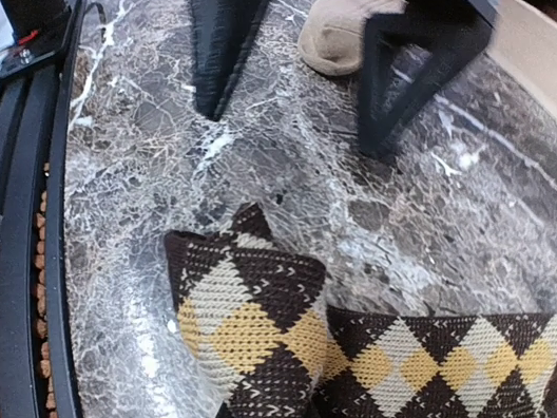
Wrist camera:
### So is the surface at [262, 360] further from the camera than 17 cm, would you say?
no

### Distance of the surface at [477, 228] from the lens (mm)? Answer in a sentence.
The surface at [477, 228] appears at a camera distance of 139 mm.

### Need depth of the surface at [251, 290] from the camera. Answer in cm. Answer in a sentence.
The surface at [251, 290] appears at a camera distance of 8.0 cm.

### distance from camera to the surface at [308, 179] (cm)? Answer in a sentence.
The distance from the camera to the surface at [308, 179] is 15.7 cm.

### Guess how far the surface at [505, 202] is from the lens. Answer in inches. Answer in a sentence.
The surface at [505, 202] has a depth from the camera of 5.8 in.

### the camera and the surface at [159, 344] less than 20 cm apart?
yes

